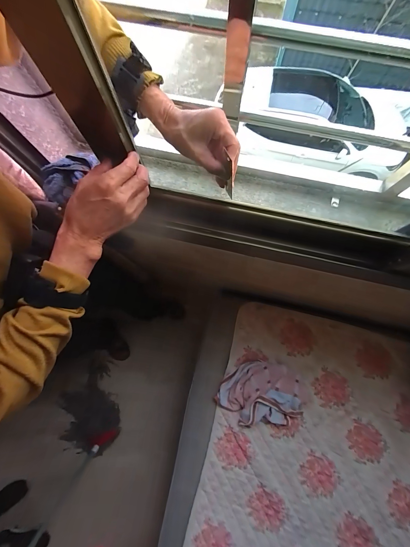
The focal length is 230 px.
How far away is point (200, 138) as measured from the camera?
318 mm

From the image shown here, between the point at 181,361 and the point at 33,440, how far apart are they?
2.827 feet

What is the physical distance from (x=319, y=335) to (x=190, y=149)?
0.785 metres

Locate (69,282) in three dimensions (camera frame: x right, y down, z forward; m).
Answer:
(-0.175, 0.011, 0.293)

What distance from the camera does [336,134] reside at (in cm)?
39.3

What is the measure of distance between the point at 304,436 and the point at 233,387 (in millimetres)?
300

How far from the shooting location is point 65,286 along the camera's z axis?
28.9 cm

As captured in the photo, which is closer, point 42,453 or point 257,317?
point 257,317

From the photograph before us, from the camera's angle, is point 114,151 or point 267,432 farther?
point 267,432

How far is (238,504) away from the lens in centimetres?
76.2

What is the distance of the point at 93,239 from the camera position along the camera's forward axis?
12.34 inches

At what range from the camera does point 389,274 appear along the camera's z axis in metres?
0.429

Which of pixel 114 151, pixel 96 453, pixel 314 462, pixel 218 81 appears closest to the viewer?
pixel 114 151

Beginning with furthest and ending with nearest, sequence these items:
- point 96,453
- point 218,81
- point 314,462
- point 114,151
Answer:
point 96,453 → point 314,462 → point 218,81 → point 114,151

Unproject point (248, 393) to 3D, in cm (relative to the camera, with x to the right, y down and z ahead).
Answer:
(15.0, 41.0, 77.7)

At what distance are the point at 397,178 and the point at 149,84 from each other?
48.7cm

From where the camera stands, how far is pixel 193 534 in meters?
0.738

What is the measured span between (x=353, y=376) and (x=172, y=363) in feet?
2.811

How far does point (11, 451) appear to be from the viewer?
116.9 centimetres

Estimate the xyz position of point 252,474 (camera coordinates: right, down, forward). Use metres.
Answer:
(0.164, 0.686, 0.773)

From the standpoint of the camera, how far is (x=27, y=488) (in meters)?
1.119

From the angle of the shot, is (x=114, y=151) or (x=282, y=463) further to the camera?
(x=282, y=463)

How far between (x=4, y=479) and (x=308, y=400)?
1.511 m
